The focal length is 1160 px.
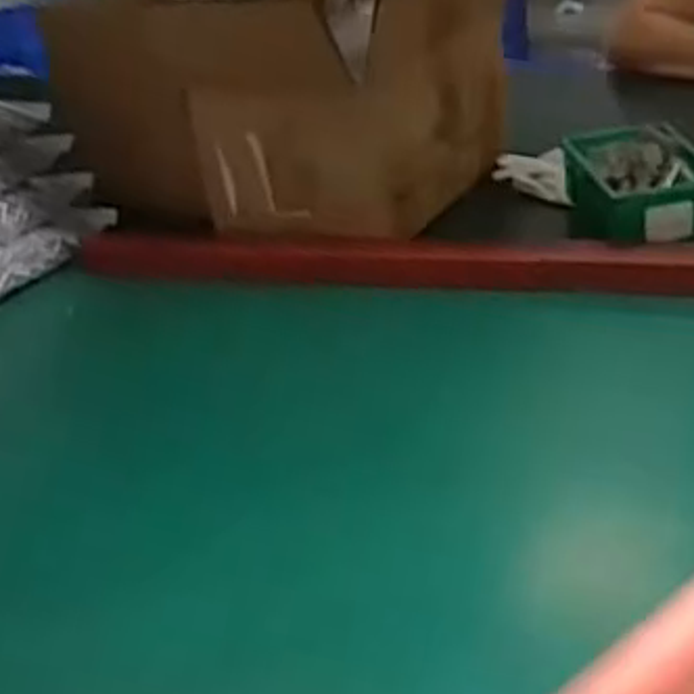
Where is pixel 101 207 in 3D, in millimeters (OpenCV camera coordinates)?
(-221, -124, 1094)

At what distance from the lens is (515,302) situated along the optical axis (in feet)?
3.538

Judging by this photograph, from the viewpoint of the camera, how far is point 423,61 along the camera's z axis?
97.4 centimetres

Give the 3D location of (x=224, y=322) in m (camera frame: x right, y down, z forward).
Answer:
(-0.103, -0.019, 1.008)

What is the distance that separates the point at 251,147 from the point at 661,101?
581 millimetres

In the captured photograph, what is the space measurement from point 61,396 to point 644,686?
2.402 feet

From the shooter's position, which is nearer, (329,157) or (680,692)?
(680,692)

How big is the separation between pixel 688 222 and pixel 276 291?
0.358 meters

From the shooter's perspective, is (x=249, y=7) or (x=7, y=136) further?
(x=7, y=136)

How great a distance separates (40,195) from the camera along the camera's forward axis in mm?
1031

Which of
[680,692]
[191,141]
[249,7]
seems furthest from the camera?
[191,141]

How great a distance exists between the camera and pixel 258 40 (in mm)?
902

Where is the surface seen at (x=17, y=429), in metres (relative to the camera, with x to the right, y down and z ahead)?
(-0.248, 0.064, 0.905)

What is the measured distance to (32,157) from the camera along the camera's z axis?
1024 mm

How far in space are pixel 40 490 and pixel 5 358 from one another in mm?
121

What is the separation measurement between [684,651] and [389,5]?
0.711 metres

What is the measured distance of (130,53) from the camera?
94.9 centimetres

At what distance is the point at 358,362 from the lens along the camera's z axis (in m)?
1.037

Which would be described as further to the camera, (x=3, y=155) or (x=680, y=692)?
(x=3, y=155)

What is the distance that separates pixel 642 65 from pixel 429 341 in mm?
487

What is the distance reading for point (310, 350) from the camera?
102.5cm

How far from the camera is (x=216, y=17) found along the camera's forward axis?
2.964 ft

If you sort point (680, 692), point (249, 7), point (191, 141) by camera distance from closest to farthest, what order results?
1. point (680, 692)
2. point (249, 7)
3. point (191, 141)
